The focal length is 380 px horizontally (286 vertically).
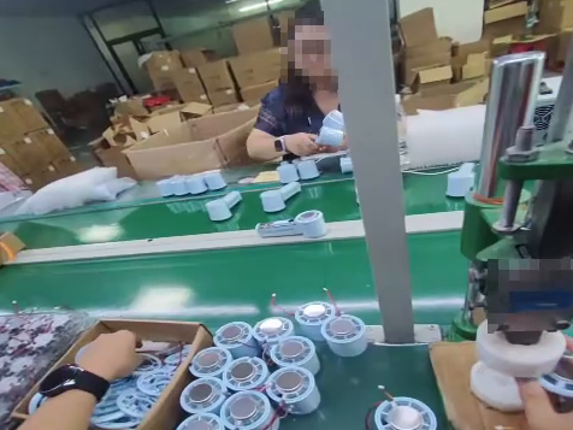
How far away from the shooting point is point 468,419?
0.33 meters

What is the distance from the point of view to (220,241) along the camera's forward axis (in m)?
0.91

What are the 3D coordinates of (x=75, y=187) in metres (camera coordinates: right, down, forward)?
(-0.798, -0.128, 1.471)

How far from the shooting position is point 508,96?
0.27m

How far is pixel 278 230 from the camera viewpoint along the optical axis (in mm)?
826

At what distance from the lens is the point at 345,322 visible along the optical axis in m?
0.47

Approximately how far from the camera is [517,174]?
0.662ft

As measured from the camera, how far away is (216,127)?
75.58 inches

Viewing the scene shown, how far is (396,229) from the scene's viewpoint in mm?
349

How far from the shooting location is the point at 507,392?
0.34 meters

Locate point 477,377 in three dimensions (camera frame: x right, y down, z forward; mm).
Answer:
(197, 221, 359)
